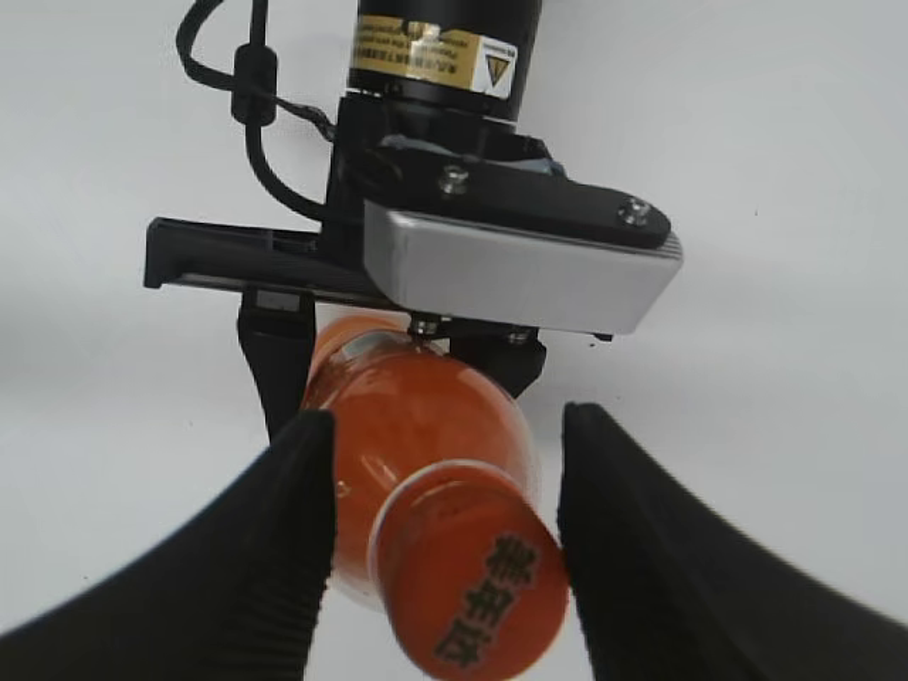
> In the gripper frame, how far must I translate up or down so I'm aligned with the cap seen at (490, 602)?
1.1 centimetres down.
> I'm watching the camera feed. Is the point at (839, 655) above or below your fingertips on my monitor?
Below.
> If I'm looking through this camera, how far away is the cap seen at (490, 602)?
About 10.7 centimetres.
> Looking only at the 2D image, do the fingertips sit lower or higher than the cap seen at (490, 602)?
Higher.
